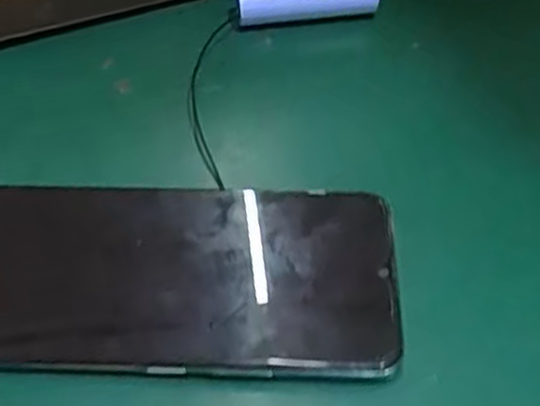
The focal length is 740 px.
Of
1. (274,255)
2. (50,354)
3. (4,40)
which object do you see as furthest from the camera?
(4,40)

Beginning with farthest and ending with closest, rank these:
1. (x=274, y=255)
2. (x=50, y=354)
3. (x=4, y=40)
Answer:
(x=4, y=40) > (x=274, y=255) > (x=50, y=354)

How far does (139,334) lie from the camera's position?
23.9 cm

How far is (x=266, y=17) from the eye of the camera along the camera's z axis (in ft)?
1.145

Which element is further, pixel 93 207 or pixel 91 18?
pixel 91 18

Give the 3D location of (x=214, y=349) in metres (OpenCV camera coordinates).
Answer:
(-0.018, 0.047, 0.236)

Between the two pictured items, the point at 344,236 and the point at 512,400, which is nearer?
the point at 512,400

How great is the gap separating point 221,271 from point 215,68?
0.361ft

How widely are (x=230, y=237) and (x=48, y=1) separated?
0.483 feet

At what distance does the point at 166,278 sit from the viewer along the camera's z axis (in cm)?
25.3

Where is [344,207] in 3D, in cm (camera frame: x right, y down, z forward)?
(2.7, 0.2, 27.3)

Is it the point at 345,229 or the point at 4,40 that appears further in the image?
the point at 4,40

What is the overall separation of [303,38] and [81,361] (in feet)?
0.621

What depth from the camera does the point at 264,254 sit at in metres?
0.259

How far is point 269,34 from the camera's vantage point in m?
0.350

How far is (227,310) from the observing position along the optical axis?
24.6cm

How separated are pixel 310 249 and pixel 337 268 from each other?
0.039 feet

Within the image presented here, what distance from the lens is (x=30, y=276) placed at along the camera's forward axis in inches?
9.87

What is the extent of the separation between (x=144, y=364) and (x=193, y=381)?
1.7 centimetres

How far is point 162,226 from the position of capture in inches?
10.52

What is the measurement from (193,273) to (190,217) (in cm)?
2.4

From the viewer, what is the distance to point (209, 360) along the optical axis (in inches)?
9.24

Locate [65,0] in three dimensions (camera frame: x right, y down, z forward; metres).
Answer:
(-0.092, -0.091, 0.333)
